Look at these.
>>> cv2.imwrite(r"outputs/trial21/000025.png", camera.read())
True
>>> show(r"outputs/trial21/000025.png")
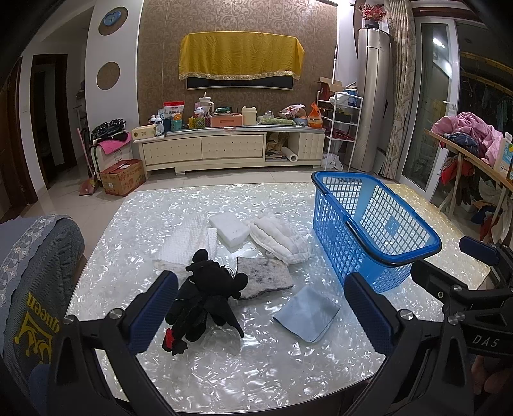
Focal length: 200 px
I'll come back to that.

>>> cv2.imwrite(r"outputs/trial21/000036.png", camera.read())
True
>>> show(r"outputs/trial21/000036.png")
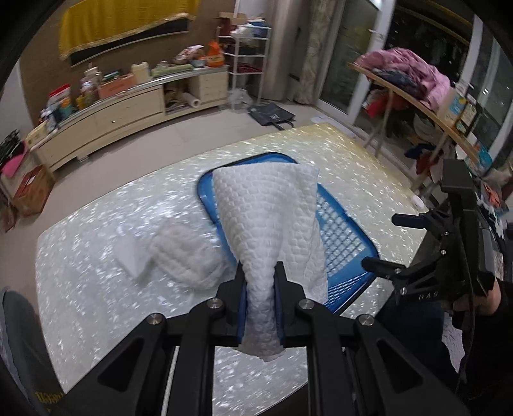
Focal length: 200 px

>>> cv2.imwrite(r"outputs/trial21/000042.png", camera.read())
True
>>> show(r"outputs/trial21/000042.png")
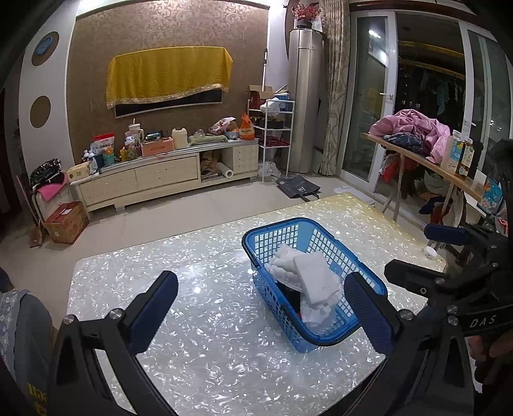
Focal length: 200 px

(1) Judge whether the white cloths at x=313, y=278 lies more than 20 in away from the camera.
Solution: No.
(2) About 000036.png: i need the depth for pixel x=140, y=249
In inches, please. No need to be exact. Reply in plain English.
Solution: The camera is 12 in from pixel x=140, y=249.
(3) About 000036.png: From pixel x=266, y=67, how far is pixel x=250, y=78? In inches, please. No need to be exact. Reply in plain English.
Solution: Just about 10 in.
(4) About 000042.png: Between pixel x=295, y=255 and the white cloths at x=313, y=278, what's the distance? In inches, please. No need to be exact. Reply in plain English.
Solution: The distance is about 3 in.
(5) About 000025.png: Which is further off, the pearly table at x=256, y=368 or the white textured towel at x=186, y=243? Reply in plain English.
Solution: The white textured towel lies farther out.
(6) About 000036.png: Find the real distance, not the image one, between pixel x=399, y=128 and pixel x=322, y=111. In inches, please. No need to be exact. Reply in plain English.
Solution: Close to 53 in.
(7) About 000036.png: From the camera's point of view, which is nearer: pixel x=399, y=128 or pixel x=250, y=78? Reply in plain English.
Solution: The nearer one is pixel x=399, y=128.
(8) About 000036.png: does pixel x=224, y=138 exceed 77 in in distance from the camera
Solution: No.
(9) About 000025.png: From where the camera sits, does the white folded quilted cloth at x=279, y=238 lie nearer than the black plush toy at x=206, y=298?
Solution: No.
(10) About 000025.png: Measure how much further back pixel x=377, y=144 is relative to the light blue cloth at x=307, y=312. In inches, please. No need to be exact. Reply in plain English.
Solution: About 61 in.
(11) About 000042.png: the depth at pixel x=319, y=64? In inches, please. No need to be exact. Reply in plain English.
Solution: That's 60 in.
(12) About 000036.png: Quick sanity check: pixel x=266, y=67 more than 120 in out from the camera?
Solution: No.
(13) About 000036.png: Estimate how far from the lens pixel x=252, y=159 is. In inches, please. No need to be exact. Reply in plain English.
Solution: Roughly 13 in.
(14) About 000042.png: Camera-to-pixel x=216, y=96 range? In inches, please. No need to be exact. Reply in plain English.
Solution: 63 in, roughly.
